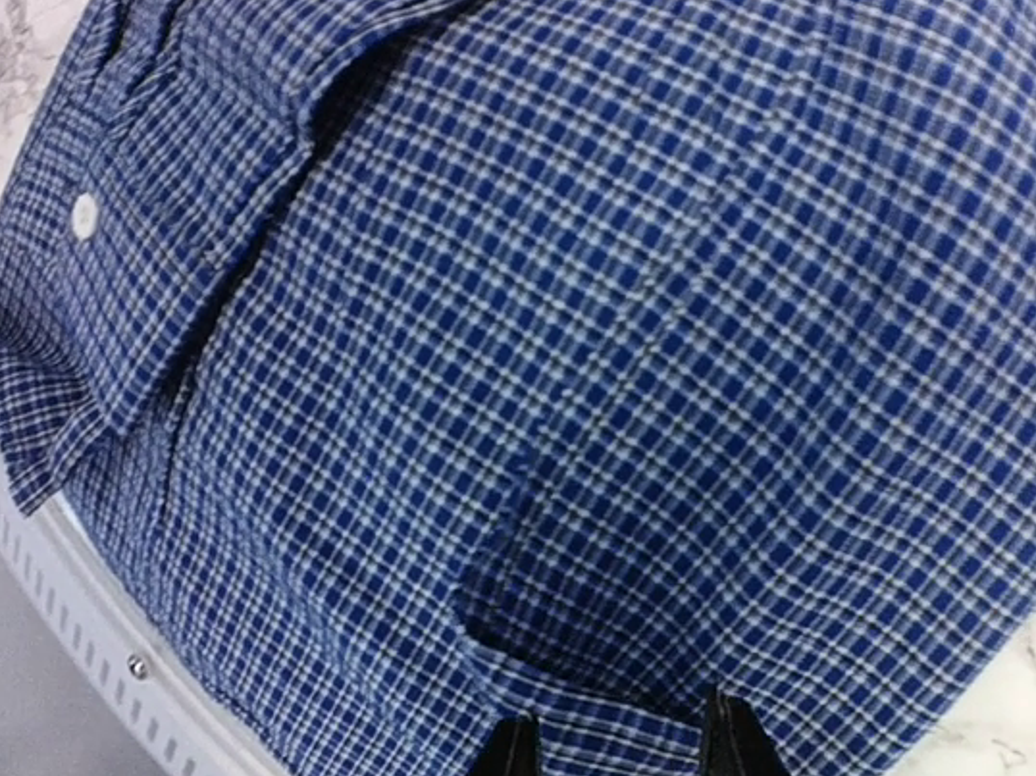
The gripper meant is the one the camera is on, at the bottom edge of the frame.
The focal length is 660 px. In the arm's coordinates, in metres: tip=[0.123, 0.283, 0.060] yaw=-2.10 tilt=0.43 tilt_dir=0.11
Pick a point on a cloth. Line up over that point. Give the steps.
Cloth: pixel (580, 337)
Where the gripper would land: (658, 622)
Error right in the image: about -0.016 m
Error up in the image: about 0.061 m
Image right, in the arm's axes = (cos(yaw), sin(yaw)) = (cos(-2.10), sin(-2.10)) = (-0.505, -0.863)
Image up, in the arm's axes = (-sin(yaw), cos(yaw)) = (0.863, -0.505)
Move = error right * image right + error up * image up = -0.016 * (-0.505, -0.863) + 0.061 * (0.863, -0.505) = (0.061, -0.017) m
New position = tip + move = (0.123, 0.283) + (0.061, -0.017) = (0.184, 0.266) m
Distance to move = sqrt(0.061^2 + (-0.017)^2) = 0.063 m
Already lined up (within 0.02 m)? 0.063 >= 0.02, so no
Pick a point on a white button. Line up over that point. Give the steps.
White button: pixel (87, 206)
Where the gripper would land: (658, 622)
Error right in the image: about -0.154 m
Error up in the image: about 0.103 m
Image right, in the arm's axes = (cos(yaw), sin(yaw)) = (cos(-2.10), sin(-2.10)) = (-0.505, -0.863)
Image up, in the arm's axes = (-sin(yaw), cos(yaw)) = (0.863, -0.505)
Move = error right * image right + error up * image up = -0.154 * (-0.505, -0.863) + 0.103 * (0.863, -0.505) = (0.167, 0.081) m
New position = tip + move = (0.123, 0.283) + (0.167, 0.081) = (0.290, 0.364) m
Distance to move = sqrt(0.167^2 + 0.081^2) = 0.186 m
Already lined up (within 0.02 m)? 0.186 >= 0.02, so no
